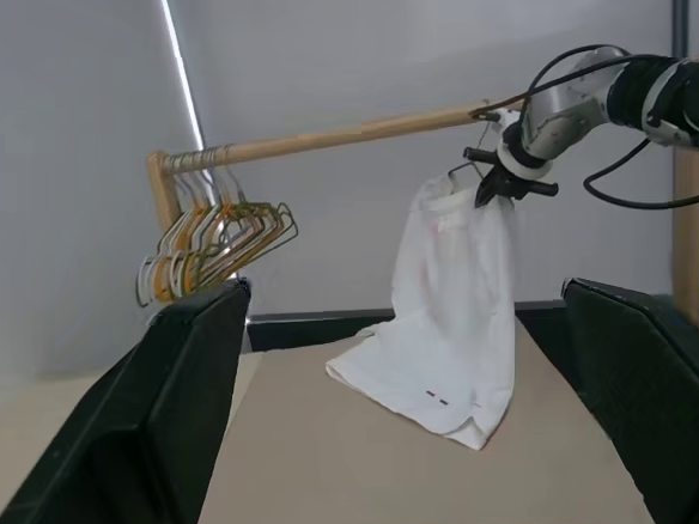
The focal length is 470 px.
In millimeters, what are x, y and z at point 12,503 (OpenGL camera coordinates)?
(-38, -27, -53)

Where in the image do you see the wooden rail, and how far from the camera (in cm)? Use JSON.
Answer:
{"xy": [338, 134], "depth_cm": 73.3}

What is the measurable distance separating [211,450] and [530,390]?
0.494 m

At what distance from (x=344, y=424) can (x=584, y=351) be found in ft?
1.503

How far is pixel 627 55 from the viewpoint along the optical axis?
0.402m

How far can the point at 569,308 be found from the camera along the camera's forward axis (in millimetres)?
102

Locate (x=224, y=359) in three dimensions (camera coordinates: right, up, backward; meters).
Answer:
(-0.023, -0.018, -0.086)

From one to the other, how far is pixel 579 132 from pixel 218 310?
0.463m

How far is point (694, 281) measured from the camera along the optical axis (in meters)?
0.678

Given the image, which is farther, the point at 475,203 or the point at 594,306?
the point at 475,203

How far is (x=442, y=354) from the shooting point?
0.613 metres

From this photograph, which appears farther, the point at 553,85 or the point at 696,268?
the point at 696,268

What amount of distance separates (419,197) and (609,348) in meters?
0.622

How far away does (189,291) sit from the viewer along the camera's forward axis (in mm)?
657

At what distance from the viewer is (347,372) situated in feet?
2.066

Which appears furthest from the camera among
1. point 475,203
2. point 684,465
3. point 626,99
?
point 475,203

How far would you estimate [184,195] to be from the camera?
2.549ft

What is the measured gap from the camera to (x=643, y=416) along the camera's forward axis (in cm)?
7.5
